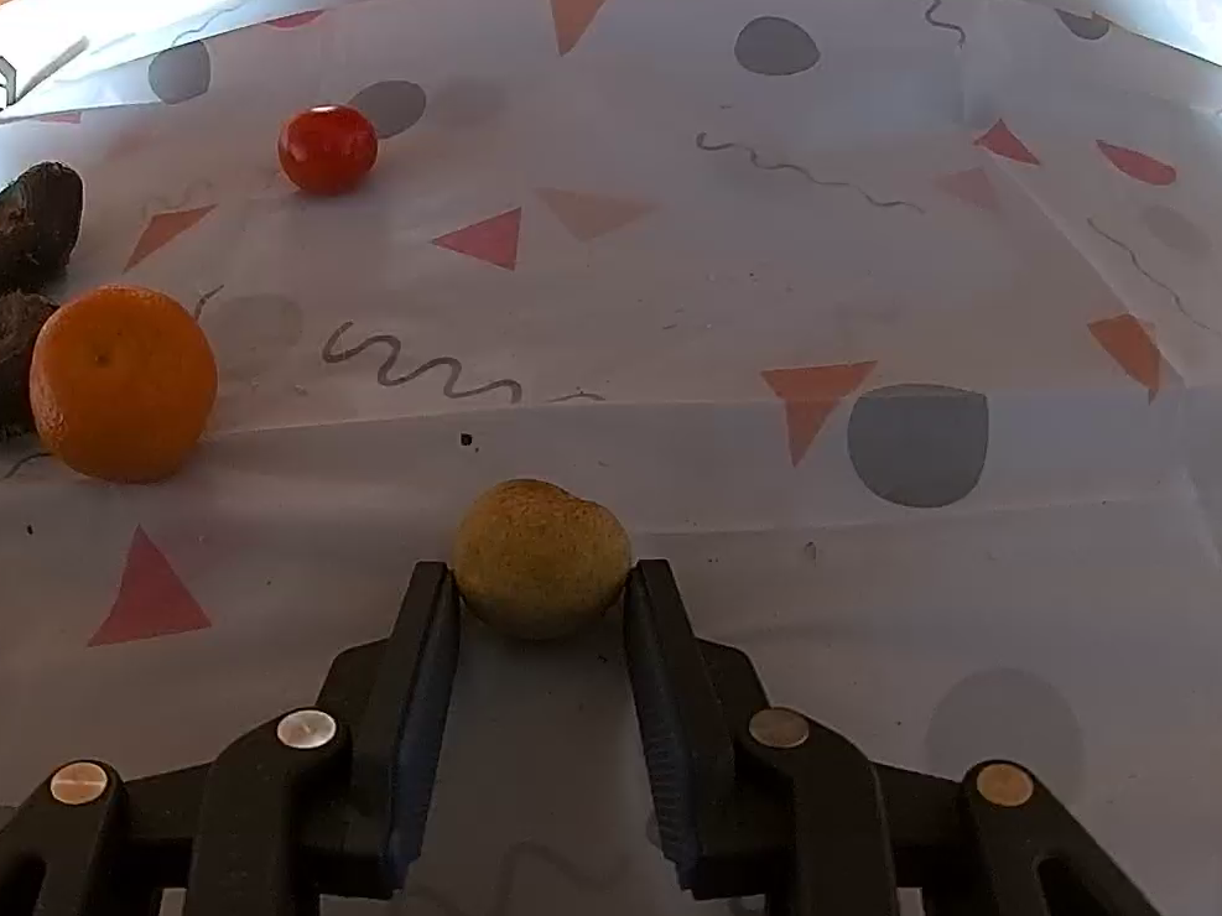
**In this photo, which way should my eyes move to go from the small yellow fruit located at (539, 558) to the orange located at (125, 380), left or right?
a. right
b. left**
b

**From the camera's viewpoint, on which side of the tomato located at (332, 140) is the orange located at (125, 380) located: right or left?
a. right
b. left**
b

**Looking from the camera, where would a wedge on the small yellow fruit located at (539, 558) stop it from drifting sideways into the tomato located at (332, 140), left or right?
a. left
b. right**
a

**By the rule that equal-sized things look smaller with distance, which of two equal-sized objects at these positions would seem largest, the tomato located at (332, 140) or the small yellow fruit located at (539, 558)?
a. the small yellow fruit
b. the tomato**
a

